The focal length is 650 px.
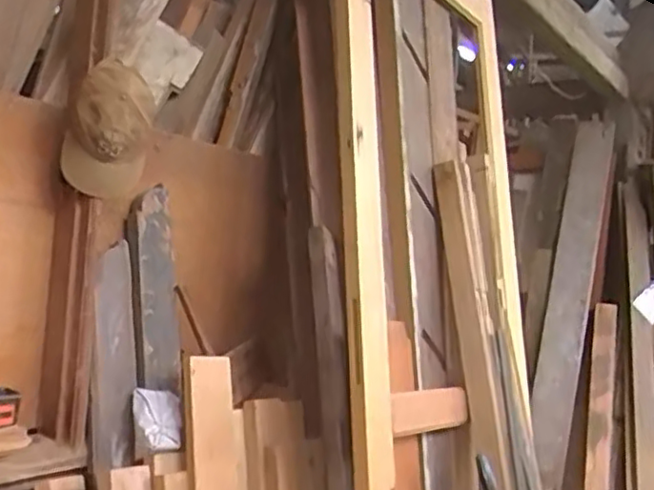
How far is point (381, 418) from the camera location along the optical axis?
1.338m

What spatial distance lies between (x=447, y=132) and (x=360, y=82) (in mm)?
465

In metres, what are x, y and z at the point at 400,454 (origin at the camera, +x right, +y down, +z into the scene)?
(0.185, 0.524, 1.630)

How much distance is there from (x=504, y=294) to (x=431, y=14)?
2.437 ft

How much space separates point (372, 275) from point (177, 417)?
50.2 centimetres

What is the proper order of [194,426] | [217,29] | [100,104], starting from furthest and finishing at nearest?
1. [217,29]
2. [194,426]
3. [100,104]

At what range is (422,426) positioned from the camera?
1499 millimetres

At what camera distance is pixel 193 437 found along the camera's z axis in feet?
4.346

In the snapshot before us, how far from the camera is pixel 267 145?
175.3 cm

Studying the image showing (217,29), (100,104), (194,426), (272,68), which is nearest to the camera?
(100,104)

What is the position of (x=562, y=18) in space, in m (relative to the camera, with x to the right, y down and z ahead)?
(0.764, -0.734, 2.109)

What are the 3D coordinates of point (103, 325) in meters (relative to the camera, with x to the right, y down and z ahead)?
(-0.481, 0.173, 1.401)

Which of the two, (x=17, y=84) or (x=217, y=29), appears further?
(x=217, y=29)

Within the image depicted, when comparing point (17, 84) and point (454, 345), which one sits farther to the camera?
point (454, 345)

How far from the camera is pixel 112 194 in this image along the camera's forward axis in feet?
4.243

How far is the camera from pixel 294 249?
5.523 ft

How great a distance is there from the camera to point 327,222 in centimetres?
158.1

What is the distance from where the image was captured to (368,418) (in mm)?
1319

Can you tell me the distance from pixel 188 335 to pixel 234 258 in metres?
0.397

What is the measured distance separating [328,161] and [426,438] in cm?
72.5

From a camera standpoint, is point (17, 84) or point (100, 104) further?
point (17, 84)

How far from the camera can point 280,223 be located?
172.8cm

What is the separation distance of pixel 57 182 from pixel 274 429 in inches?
28.46
